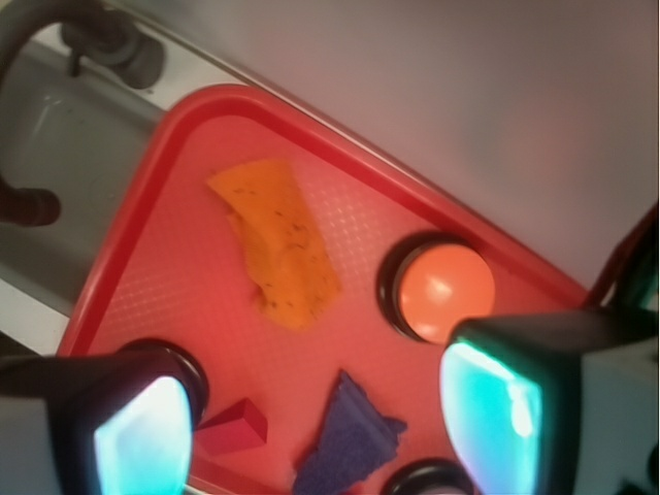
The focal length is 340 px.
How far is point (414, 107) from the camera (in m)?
0.255
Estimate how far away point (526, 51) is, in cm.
26.0
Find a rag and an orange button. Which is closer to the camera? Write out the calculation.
Rag: pixel (276, 242), depth ≈ 20.2 cm
Orange button: pixel (444, 292), depth ≈ 24.2 cm
Compare the depths: 20.2 < 24.2
Closer: rag
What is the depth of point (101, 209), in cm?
24.6
